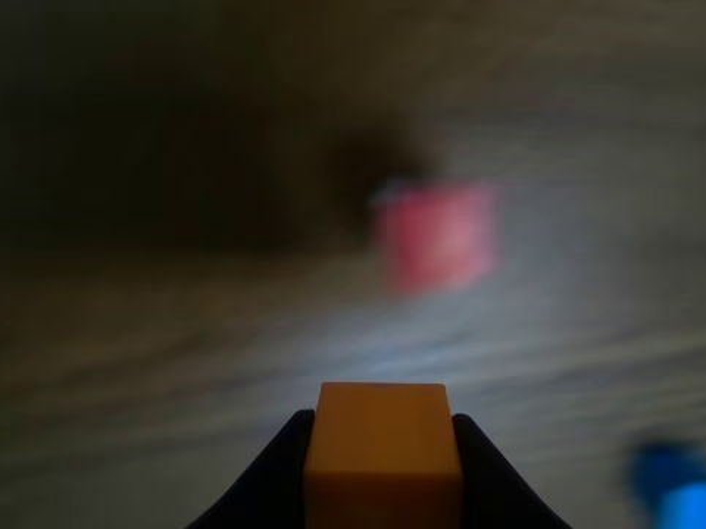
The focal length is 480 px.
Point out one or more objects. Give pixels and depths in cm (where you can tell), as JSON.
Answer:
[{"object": "red cube", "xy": [430, 234]}, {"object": "orange cube", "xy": [383, 440], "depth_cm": 7.9}, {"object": "blue cube", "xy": [681, 485]}]

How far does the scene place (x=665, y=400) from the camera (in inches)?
8.34

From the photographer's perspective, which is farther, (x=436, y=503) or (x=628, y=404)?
(x=628, y=404)

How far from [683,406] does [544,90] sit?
6.24 inches

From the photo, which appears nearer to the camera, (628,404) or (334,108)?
(334,108)

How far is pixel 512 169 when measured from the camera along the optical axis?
0.617 ft

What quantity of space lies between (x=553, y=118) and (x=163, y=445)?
0.700 feet

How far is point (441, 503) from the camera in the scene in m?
0.07

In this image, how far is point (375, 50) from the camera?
7.03 inches

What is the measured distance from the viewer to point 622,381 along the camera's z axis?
0.21m

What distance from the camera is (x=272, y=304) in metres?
0.20

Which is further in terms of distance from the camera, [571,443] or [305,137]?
[571,443]

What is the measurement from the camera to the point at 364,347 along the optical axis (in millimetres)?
202

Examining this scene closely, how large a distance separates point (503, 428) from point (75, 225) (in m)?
0.20

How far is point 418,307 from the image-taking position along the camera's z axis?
7.83 inches

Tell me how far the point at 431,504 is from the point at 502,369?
0.14 meters

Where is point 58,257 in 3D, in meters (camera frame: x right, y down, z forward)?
(-0.115, -0.003, 0.192)

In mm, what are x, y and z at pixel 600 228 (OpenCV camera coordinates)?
(104, -15, 194)
